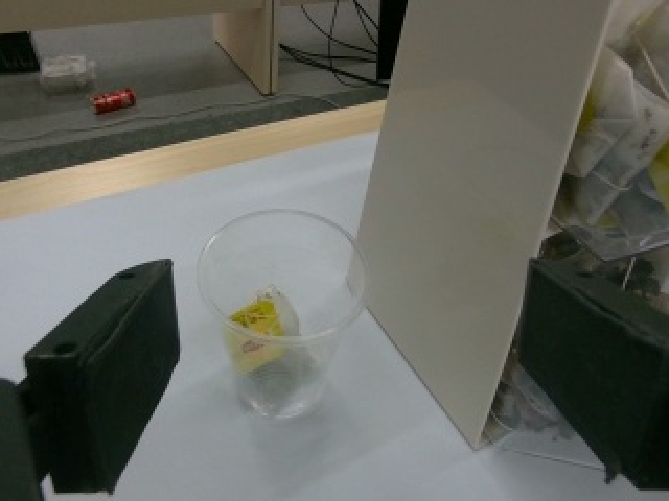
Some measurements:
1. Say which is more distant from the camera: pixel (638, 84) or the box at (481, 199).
The box at (481, 199)
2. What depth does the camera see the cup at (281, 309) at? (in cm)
~22.6 cm
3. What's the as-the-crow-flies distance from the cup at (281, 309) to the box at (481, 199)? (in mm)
~108 mm
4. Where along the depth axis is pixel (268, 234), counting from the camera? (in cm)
~21.0 cm
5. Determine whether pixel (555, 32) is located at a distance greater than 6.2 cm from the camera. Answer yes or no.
Yes
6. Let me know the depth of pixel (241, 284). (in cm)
~21.6 cm
